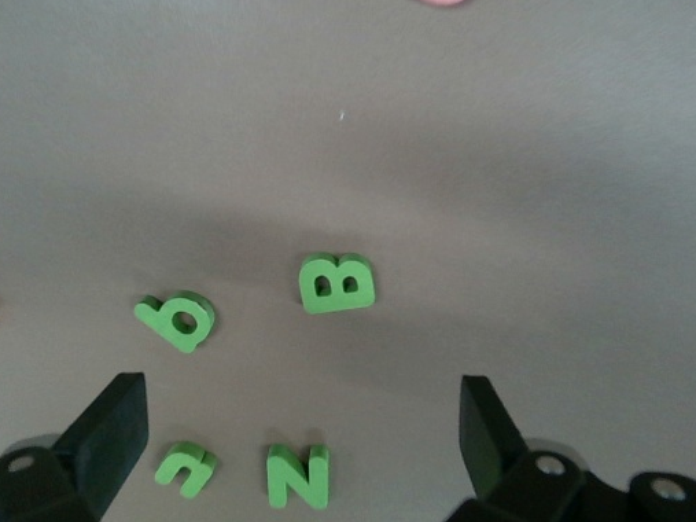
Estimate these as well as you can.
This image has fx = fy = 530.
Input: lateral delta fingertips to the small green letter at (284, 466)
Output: 0.015m left
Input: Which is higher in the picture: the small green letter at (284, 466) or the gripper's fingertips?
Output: the gripper's fingertips
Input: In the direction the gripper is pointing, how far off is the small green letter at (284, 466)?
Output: about 0.086m
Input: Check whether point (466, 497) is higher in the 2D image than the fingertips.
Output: no
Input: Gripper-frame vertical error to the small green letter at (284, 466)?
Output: 0.073m down
